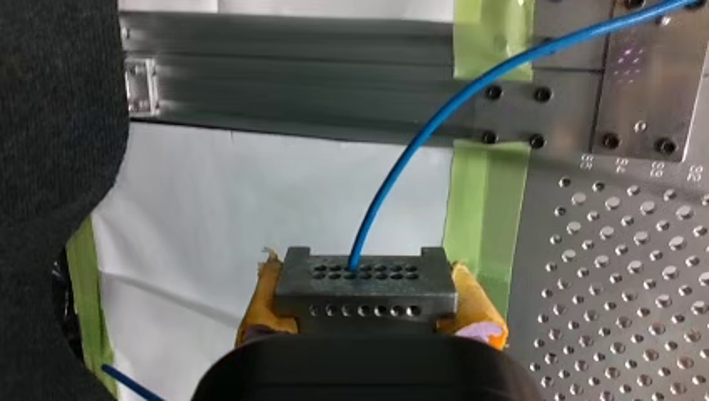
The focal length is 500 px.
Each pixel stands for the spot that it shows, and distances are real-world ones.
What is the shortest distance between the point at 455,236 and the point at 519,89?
110 millimetres

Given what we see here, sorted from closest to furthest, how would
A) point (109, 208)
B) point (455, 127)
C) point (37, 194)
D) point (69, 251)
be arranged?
point (455, 127), point (37, 194), point (109, 208), point (69, 251)

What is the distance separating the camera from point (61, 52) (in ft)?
1.27

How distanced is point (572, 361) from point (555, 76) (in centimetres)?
19.7

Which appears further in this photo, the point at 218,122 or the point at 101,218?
the point at 101,218

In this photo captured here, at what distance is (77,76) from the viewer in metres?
0.41

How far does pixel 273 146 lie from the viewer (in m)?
0.41

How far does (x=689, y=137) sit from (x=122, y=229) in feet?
1.61

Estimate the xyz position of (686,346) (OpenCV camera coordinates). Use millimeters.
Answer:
(212, 85, 325)

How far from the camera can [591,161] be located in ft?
1.04

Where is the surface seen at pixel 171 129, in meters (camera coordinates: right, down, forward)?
(-0.164, -0.075, 0.446)

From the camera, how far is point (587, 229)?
0.33 m

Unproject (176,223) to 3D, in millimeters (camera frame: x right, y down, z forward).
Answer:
(-173, 8, 485)

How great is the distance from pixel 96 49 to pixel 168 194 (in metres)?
0.14

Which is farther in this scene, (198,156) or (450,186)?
(198,156)

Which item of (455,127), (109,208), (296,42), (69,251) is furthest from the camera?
(69,251)

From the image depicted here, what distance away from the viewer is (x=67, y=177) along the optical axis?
0.43 metres

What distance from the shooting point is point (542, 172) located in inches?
13.02

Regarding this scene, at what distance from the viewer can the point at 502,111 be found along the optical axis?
1.082 feet

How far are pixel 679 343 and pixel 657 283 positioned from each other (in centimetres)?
4.4

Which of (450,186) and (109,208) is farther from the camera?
(109,208)

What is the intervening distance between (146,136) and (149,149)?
0.49 inches

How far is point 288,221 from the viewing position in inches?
16.77
